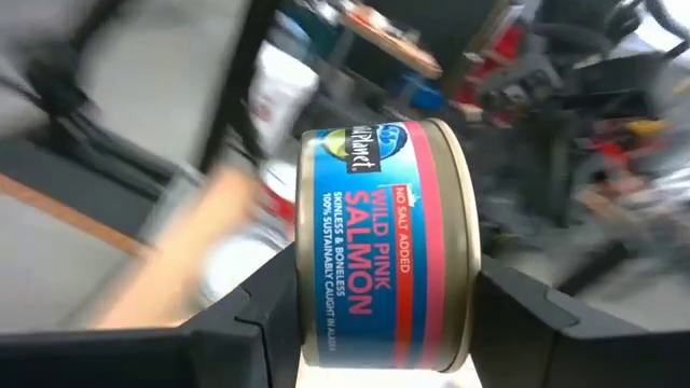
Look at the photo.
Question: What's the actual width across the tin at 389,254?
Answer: Approx. 4 cm

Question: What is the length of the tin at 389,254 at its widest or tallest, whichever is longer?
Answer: Approx. 7 cm

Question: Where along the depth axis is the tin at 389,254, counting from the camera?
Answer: Approx. 8 cm

